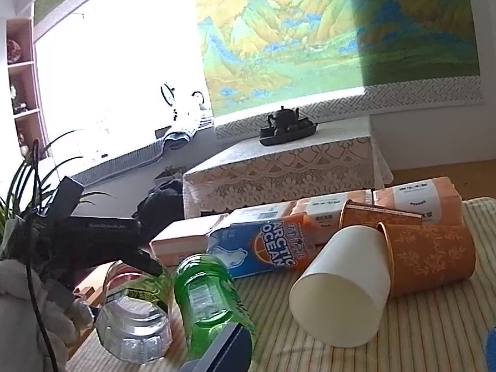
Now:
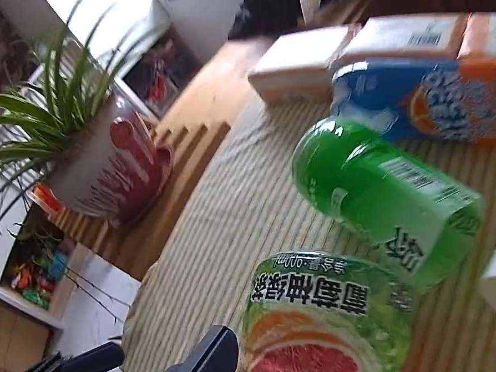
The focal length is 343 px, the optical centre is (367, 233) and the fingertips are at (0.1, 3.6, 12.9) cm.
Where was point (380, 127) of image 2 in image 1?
[236, 261]
